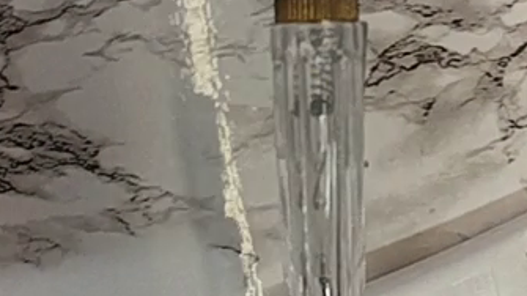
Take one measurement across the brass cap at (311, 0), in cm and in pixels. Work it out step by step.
Physical size ~ 1.2 cm
Edge pixels: (276, 0), (357, 0)
Apparent size = 357 - 276 = 81 px
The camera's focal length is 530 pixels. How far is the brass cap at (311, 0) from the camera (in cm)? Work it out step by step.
Distance from the camera = focal length * physical size / apparent size = 530 * 1.2 / 81 = 7.9 cm
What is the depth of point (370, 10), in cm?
19.3
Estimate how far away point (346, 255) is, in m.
0.08
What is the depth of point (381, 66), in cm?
19.2
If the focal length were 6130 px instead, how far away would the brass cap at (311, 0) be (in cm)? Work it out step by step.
Distance from the camera = focal length * physical size / apparent size = 6130 * 1.2 / 81 = 90.8 cm
